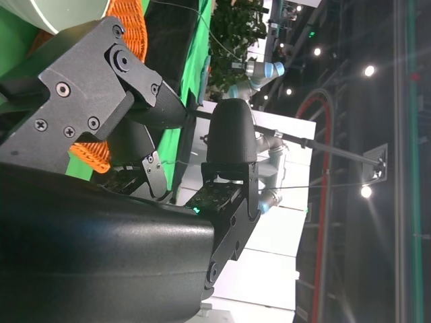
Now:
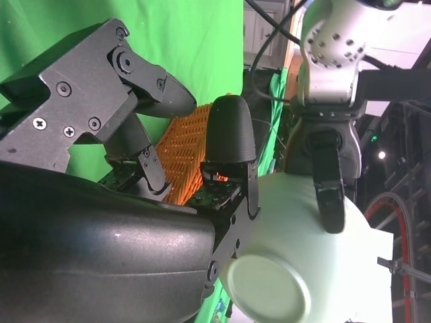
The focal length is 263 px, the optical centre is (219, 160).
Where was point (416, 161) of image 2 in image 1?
[345, 57]
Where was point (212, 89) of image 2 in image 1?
out of view
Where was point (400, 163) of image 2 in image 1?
[331, 59]
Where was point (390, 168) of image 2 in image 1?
[323, 65]
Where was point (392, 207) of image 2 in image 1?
[322, 102]
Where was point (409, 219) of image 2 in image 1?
[334, 112]
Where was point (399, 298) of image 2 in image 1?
[316, 177]
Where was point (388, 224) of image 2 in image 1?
[317, 117]
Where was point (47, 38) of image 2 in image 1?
out of view
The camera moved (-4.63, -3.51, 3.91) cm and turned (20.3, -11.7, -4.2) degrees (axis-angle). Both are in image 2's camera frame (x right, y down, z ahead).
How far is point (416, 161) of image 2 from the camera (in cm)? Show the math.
In image 1: (345, 57)
Lens distortion: small
Corrected for the turn = (345, 57) rotated by (-20.3, 11.7, 4.2) degrees = (412, 161)
Parallax in x = 412 - 416 = -4 px, too small to triangulate
Depth by eye ≈ 401.6 cm
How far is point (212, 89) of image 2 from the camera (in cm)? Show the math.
In image 1: out of view, so can't triangulate
Depth by eye ≈ 61.2 cm
